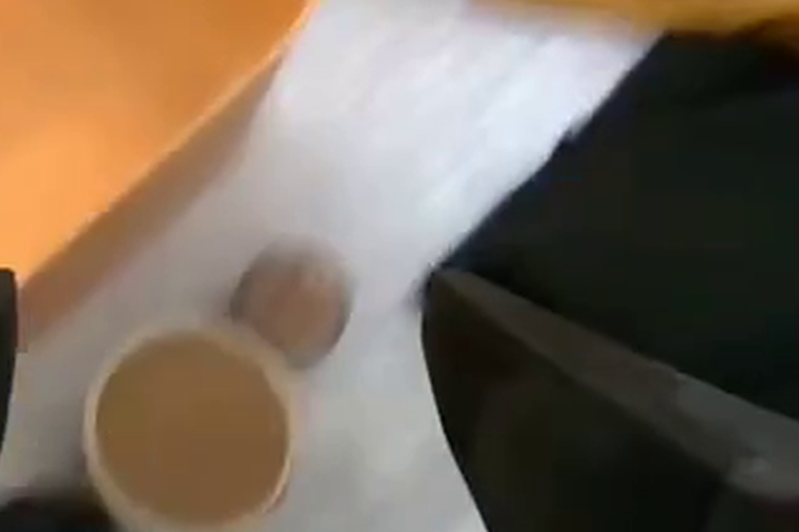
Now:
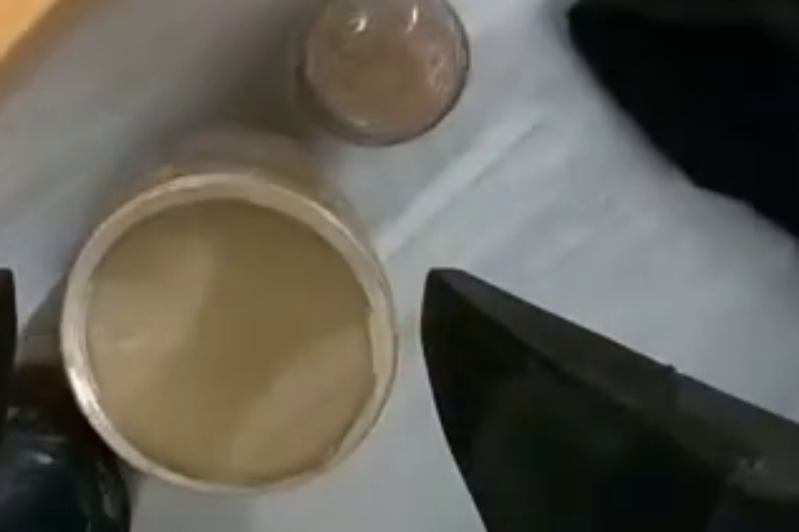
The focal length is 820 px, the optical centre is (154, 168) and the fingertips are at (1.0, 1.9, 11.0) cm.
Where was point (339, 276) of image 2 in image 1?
[265, 396]
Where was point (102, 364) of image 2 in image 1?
[106, 440]
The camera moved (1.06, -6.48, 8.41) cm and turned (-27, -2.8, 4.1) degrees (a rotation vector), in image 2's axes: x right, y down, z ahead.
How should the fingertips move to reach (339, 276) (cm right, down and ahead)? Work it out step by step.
Match in image 1: (265, 396)
Lens distortion: small
With the camera's turn undone = (265, 396) rotated by (27, 2.8, -4.1) degrees = (307, -8)
Shift in y = -8 - 276 = -284 px
Pixels from centre = -8 - 168 = -176 px
Depth = (focal length * move down - pixels from centre * move ahead) / shift = (820 * (-6.48) - (-176) * 8.41) / (-284) = (-5313.6 - (-1480.16)) / (-284) = -3833.44 / (-284) = 13.5 cm
Right of the camera = (x - centre x) * depth / focal length = (339 - 154) * 13.5 / 820 = 3.0 cm
Down from the camera = (y - centre y) * depth / focal length = (276 - 168) * 13.5 / 820 = 1.8 cm
From the fingertips = (right, down, depth) - fingertips = (3.0, 1.8, 13.5) - (1.0, 1.9, 11.0) = (2.0, -0.1, 2.5) cm
Between the fingers? no
